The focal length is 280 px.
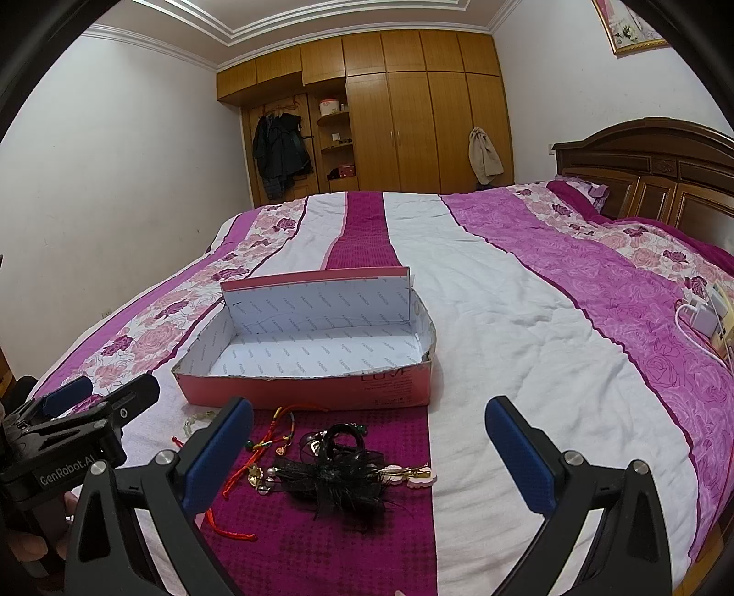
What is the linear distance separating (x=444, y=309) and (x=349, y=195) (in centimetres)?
108.1

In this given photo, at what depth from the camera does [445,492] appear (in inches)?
6.47

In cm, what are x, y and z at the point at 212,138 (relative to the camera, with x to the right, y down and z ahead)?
(-156.0, -180.8, 209.0)

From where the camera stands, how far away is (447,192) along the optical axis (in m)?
2.428

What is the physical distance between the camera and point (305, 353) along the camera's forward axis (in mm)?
337

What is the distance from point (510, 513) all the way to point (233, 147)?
3529 mm

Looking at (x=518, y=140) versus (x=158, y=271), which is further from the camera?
(x=518, y=140)

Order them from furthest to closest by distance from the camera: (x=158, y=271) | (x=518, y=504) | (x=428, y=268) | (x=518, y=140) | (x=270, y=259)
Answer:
(x=518, y=140) > (x=158, y=271) > (x=270, y=259) > (x=428, y=268) > (x=518, y=504)

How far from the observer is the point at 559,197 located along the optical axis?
1120 mm

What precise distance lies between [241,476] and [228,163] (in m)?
3.204

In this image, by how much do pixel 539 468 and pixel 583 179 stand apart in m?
1.772

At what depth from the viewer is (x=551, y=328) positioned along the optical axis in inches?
12.62

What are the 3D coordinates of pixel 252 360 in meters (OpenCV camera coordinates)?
(-0.144, 0.054, 0.330)

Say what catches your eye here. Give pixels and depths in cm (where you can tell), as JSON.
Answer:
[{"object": "black feather hair clip", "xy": [334, 472], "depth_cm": 15.9}, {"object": "open pink box", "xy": [302, 390], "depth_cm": 23.6}, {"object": "wooden wardrobe", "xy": [413, 109], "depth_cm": 205.9}, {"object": "wooden headboard", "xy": [642, 169]}, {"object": "gold hairpin", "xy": [415, 474], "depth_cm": 17.6}]

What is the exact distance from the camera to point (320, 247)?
0.831m

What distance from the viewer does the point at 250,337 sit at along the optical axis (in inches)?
15.23

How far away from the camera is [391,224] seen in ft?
3.479

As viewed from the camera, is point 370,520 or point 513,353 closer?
point 370,520
